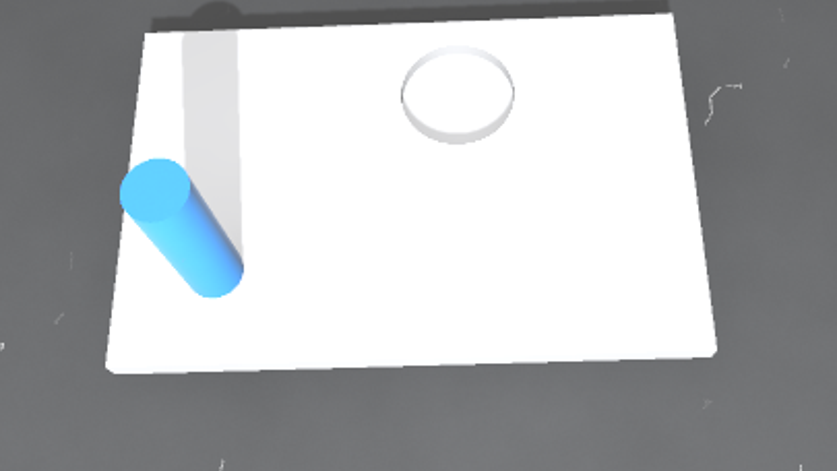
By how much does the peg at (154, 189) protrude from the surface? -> 55 mm
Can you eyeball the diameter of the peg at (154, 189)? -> 16 mm
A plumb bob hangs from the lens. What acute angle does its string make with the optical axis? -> 21 deg
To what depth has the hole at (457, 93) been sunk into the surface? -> 5 mm
